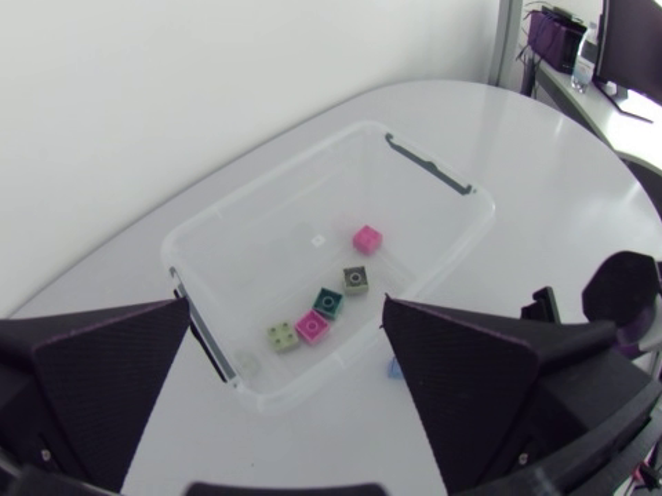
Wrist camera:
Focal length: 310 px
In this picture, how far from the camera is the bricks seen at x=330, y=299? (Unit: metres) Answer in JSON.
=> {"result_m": 0.394}
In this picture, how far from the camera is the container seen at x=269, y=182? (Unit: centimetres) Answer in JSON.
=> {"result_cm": 30.8}
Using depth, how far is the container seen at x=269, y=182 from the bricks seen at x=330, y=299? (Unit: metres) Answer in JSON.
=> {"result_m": 0.169}
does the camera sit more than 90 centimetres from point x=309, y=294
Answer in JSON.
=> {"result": false}
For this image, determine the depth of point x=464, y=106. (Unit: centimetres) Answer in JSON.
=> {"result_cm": 67.8}
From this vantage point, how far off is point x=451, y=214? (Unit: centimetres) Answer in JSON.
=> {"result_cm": 33.5}
